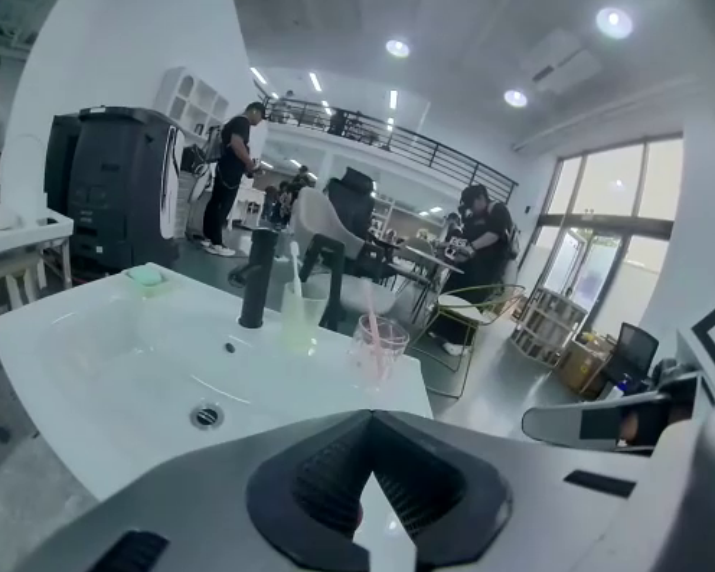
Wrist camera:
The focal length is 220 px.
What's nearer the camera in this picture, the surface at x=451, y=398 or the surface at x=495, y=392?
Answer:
surface at x=451, y=398
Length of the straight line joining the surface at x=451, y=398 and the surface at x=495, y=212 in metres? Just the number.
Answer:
1.32
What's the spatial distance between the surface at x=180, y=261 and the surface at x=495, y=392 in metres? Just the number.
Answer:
2.71
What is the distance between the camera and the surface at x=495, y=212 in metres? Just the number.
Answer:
1.40
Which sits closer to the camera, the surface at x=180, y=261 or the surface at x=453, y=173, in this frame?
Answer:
surface at x=180, y=261
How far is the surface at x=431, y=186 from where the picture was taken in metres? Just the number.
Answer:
5.38
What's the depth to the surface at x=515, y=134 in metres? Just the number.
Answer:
4.39
